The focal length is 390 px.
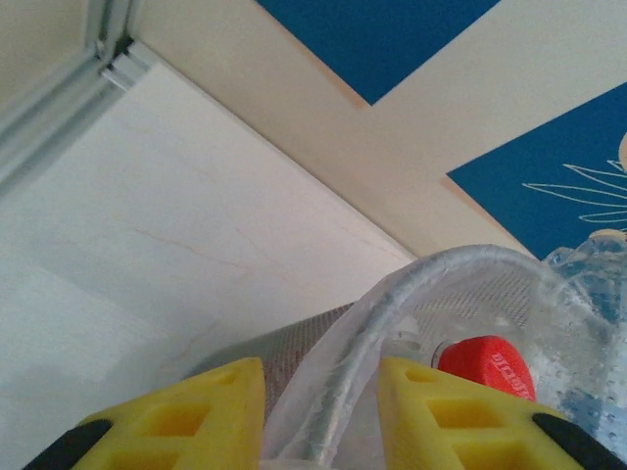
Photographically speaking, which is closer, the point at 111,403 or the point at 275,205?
the point at 111,403

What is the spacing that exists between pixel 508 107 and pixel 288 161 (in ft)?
0.846

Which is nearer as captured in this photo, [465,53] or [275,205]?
[465,53]

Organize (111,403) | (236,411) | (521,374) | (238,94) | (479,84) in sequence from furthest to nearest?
(238,94) → (479,84) → (111,403) → (521,374) → (236,411)

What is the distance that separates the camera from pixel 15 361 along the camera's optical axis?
289 millimetres

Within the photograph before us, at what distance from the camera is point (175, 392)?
7.4 centimetres

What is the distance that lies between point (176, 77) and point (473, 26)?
0.315 metres

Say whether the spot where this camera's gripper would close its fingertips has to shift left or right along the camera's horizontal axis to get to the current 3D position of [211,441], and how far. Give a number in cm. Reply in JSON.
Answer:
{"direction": "left", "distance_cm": 1.7}

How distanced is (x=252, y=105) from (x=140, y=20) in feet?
0.489

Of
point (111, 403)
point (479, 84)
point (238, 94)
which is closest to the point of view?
point (111, 403)

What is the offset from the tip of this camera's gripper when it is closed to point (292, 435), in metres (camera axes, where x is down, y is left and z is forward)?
(0.021, 0.008, 0.013)

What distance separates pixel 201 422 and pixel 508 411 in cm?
5.4

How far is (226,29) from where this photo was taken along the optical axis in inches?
15.68

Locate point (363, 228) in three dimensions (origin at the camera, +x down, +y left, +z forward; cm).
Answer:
(-0.8, -6.9, 53.6)

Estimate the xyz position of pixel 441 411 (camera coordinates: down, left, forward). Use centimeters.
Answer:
(3.3, -2.4, 7.1)

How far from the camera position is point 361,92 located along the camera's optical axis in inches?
16.06

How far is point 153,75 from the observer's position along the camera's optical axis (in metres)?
0.425

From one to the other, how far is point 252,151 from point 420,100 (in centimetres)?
20.3

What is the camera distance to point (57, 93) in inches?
14.76

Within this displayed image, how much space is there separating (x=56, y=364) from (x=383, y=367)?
0.317m

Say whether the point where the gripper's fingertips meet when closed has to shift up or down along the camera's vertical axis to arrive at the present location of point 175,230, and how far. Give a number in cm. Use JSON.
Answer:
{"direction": "up", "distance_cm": 3.9}

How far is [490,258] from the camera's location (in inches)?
7.32

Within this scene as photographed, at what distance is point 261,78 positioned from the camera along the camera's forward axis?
435 mm

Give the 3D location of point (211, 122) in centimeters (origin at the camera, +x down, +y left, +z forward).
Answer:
(-13.0, 12.0, 44.8)

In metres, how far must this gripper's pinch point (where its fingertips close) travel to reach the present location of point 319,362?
0.032

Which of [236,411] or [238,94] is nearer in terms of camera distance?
[236,411]

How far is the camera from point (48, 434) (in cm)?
28.7
